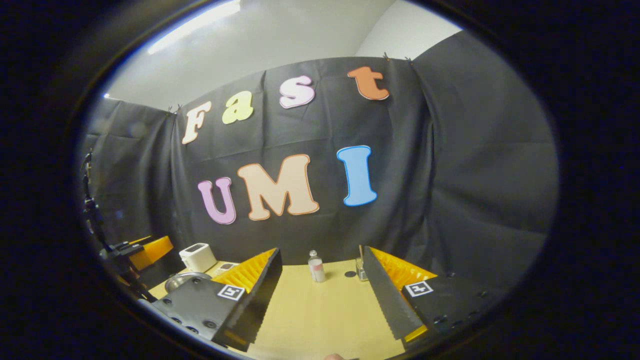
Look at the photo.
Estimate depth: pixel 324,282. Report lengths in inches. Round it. 23 in.
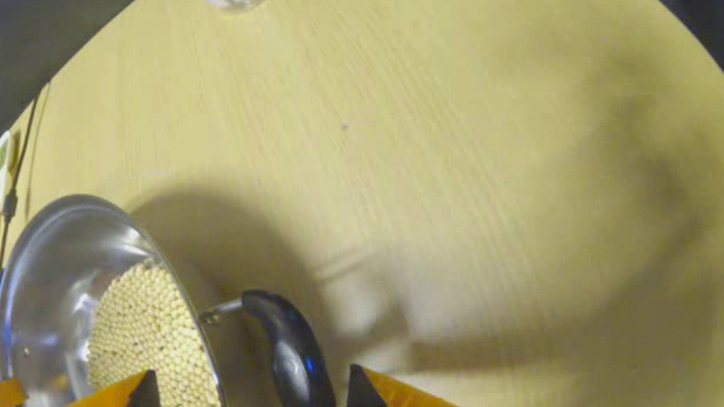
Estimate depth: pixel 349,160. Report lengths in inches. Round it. 8 in.
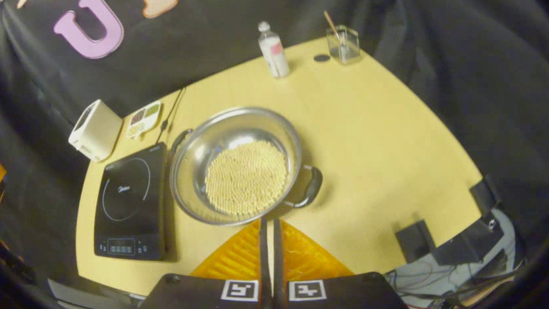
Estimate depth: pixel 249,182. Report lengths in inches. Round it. 17 in.
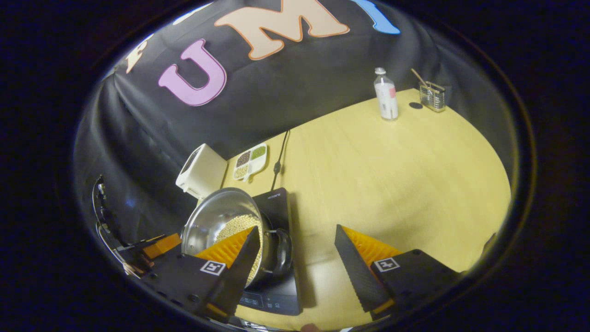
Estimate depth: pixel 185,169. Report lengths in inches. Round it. 19 in.
